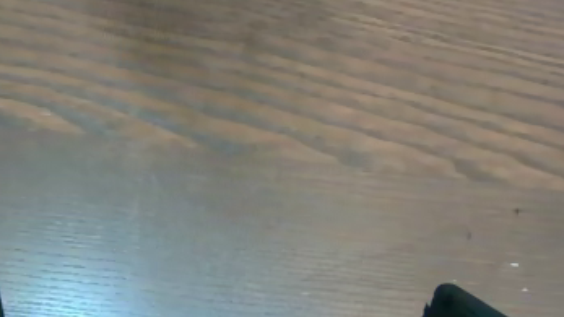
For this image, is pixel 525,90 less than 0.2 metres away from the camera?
no
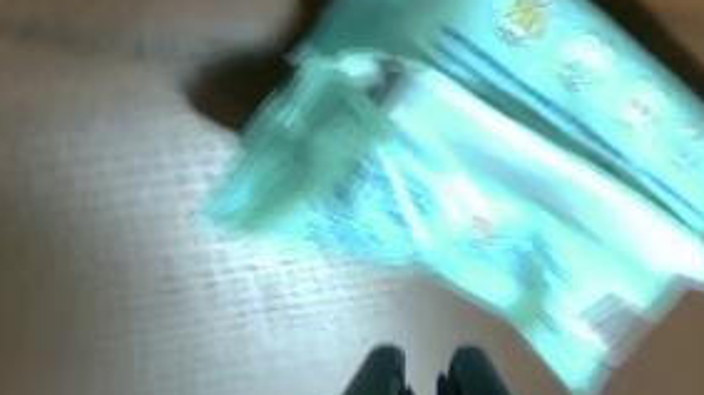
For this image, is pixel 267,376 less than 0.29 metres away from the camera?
yes
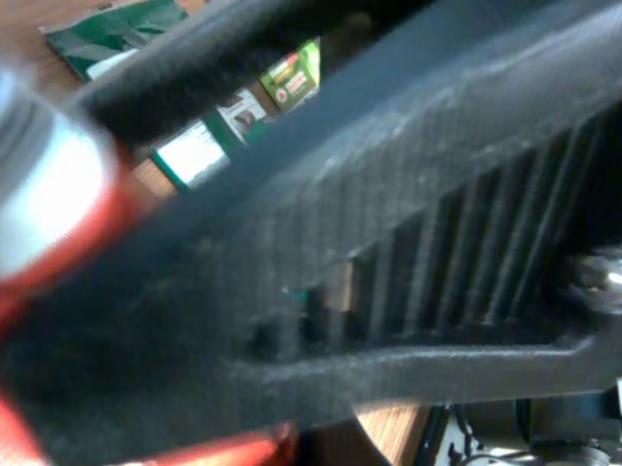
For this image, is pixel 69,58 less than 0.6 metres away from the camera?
yes
